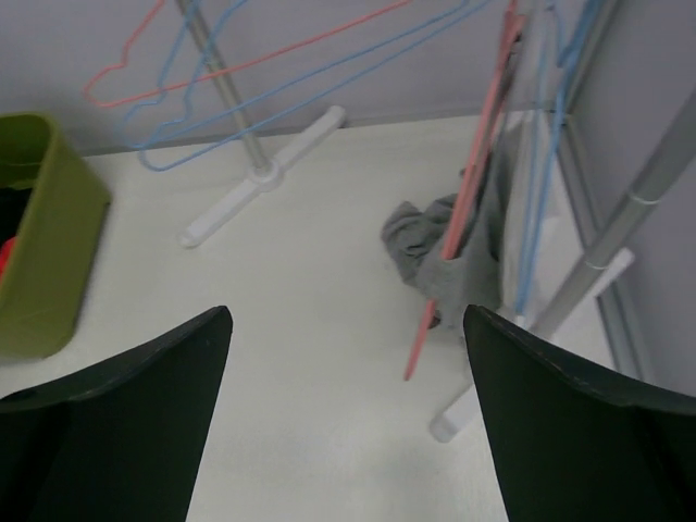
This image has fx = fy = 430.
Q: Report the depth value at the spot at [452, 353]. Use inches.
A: 23.3 in
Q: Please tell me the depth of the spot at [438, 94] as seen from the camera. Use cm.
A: 75.9 cm
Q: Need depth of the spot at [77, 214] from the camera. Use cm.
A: 67.9 cm
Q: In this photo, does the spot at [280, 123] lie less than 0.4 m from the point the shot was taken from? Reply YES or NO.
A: NO
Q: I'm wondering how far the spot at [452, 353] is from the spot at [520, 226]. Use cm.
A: 24.3 cm
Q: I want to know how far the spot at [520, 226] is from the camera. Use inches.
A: 16.2 in
